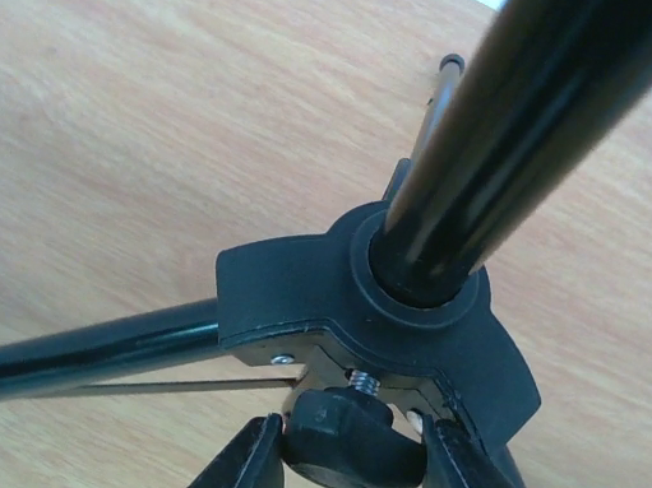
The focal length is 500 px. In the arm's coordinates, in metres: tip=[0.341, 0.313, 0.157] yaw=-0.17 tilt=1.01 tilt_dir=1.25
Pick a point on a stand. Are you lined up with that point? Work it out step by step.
Stand: at (375, 302)
Spot straight below the gripper: (351, 445)
Offset right in the picture ≈ 0.000 m
Offset up in the picture ≈ 0.021 m
Picture right, in the arm's axes = (cos(yaw), sin(yaw)) = (cos(-0.17), sin(-0.17)) = (0.986, -0.169)
Picture up, in the arm's axes = (-sin(yaw), cos(yaw)) = (0.169, 0.986)
Move = offset right × picture right + offset up × picture up = 0.000 × (0.986, -0.169) + 0.021 × (0.169, 0.986) = (0.004, 0.021) m
Target = tip + move = (0.341, 0.313) + (0.004, 0.021) = (0.345, 0.334) m
Length of the move = √(0.004² + 0.021²) = 0.021 m
Lined up (within 0.02 m)? 0.021 ≥ 0.02, so no
